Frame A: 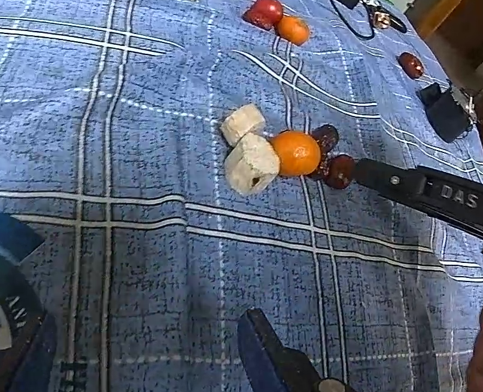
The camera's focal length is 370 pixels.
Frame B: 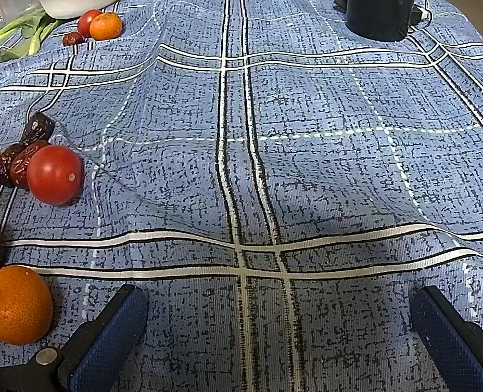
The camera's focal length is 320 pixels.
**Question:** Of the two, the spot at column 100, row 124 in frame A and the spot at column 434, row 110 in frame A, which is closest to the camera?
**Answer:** The spot at column 100, row 124 in frame A.

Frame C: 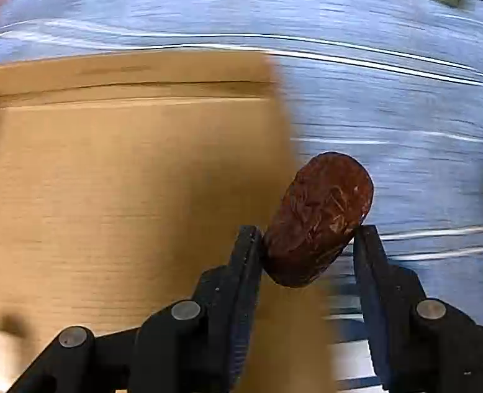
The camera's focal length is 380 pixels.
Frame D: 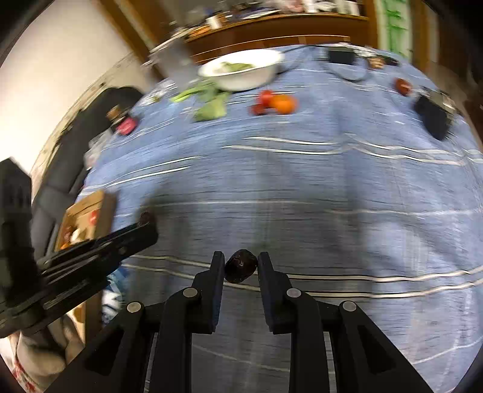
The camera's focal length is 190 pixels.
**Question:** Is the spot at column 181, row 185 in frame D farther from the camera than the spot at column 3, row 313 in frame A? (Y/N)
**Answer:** Y.

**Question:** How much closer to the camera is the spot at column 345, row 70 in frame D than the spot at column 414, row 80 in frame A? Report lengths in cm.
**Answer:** 24.3 cm.

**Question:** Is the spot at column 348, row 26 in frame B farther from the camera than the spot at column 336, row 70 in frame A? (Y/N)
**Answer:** N.

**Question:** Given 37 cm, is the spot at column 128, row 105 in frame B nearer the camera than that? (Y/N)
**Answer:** Y.

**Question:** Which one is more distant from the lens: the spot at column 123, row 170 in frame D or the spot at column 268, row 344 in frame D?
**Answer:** The spot at column 123, row 170 in frame D.

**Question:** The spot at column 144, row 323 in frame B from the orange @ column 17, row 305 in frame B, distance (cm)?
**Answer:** 5.2 cm.

